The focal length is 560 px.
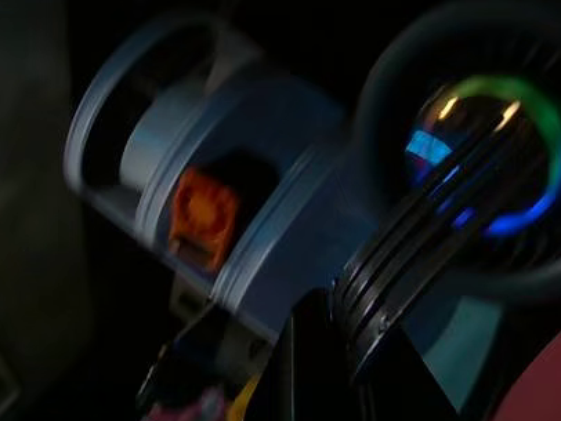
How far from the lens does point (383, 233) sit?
9.3 centimetres

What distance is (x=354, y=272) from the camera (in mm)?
94

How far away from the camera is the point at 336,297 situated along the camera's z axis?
0.306ft

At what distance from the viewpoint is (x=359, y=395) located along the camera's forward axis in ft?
0.257

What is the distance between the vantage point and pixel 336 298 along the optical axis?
9.3 centimetres

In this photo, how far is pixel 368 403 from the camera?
7.7 centimetres

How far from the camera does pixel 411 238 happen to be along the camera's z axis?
0.094m

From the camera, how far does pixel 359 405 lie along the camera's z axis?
7.7 cm
